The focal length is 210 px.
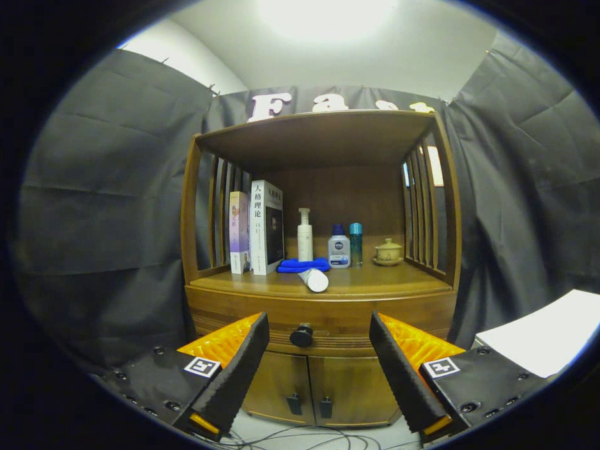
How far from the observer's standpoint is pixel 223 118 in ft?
4.131

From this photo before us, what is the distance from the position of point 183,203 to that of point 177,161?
2.546 ft

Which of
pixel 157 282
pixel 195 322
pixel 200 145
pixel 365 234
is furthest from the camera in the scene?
pixel 157 282

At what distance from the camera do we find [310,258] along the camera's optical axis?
590 millimetres

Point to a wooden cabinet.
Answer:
(320, 295)

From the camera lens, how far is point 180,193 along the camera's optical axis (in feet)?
3.147

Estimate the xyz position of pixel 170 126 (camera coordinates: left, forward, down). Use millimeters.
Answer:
(766, 906, -647)

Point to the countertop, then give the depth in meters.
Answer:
(384,282), 0.378 meters

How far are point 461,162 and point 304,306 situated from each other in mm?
1381

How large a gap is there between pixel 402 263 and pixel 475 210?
73.2 centimetres

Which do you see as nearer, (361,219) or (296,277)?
(296,277)

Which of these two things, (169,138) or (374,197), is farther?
(169,138)

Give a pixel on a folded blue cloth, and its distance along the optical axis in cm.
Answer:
(302, 265), 53.5 cm

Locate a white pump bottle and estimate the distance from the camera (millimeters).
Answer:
[305,236], 595 millimeters

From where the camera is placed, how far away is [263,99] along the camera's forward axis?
1405 mm

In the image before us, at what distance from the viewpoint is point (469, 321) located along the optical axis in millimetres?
717

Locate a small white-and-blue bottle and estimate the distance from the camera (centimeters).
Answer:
(338, 247), 55.8 centimeters

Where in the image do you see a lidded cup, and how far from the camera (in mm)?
(388, 252), 529 mm

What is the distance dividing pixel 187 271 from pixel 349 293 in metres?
0.345

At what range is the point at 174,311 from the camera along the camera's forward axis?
771 mm

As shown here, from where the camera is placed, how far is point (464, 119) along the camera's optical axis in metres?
0.974

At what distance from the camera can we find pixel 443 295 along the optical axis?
0.888ft

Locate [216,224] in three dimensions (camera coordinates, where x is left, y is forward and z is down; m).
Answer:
(0.236, 0.558, -0.005)
